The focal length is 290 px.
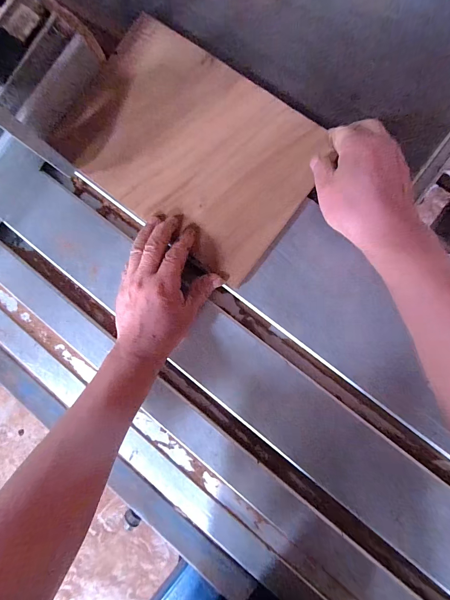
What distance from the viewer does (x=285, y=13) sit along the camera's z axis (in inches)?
13.54

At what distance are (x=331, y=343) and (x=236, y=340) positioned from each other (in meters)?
0.11

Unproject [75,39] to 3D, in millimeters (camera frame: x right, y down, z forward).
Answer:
(-167, -292, 326)

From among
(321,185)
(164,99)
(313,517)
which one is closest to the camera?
(321,185)

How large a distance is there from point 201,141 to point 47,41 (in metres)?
0.20

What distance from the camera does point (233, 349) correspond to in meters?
0.34

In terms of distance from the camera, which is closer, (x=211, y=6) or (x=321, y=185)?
(x=321, y=185)

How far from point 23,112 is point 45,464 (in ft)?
1.19

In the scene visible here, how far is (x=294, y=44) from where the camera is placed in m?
0.34

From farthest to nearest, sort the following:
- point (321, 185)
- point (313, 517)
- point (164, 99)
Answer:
point (164, 99)
point (313, 517)
point (321, 185)

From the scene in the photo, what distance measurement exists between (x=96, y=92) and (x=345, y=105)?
29.5cm

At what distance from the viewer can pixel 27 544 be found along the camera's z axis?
212mm

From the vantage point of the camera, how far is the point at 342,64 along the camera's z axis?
1.100 ft

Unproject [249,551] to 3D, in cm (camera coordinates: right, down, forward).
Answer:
(2.7, 27.5, 32.2)

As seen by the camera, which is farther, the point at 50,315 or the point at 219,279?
the point at 50,315

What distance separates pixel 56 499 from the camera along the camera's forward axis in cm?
23.4

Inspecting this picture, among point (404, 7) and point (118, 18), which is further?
point (118, 18)

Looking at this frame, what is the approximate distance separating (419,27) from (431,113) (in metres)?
0.10

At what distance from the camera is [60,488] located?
237 mm

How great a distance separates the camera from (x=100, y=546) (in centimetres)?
117.0

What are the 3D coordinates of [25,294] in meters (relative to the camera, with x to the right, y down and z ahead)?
(-0.256, -0.007, 0.375)

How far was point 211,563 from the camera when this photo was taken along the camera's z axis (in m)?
0.33

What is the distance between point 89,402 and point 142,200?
0.23 metres
